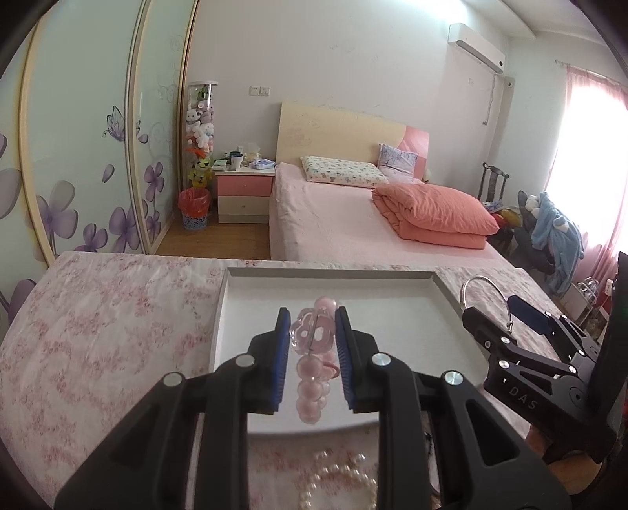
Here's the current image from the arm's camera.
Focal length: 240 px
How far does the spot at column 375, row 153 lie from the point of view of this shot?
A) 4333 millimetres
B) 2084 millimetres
B
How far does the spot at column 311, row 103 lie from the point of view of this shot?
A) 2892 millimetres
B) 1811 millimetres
B
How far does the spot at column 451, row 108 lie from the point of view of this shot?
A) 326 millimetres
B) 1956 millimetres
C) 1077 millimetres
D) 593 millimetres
B
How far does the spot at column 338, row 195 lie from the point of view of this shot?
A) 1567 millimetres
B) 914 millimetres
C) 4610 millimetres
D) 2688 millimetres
A
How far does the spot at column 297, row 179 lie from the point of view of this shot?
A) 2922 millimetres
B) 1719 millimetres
B
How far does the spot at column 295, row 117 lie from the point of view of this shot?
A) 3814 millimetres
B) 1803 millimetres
B
